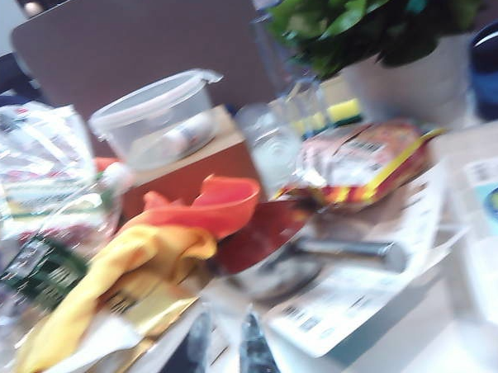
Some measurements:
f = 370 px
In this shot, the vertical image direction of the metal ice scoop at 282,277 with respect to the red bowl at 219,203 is down.
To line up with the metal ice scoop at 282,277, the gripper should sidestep right.
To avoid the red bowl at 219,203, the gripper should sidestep right.
